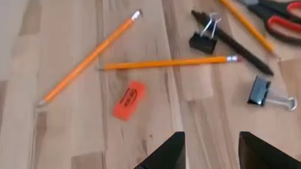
From where this photo was taken, how far away is the supplies @ <258, 91> (centimeters)? Just the number. 28.2
How far from the supplies @ <258, 91> is the dark pen @ <238, 49> (centimeters)? Just the number. 6.4
Check whether the spot at <186, 8> lies at a greater depth than the dark pen @ <238, 49>. Reply YES or NO. YES
What's the distance from my viewpoint to the spot at <187, 45> (centimeters)? Just the number. 33.9
Depth reading at the spot at <245, 49> (centimeters)? Just the number. 31.2
How far is the spot at <262, 28> from me, looking through this camera (centimeters)? Just the number. 32.8
Does the spot at <263, 61> sit beyond the 10 centimeters mark from the camera? Reply YES or NO. YES
Check whether the distance from the camera to the spot at <157, 123> is below 47 centimeters. Reply YES or NO. YES
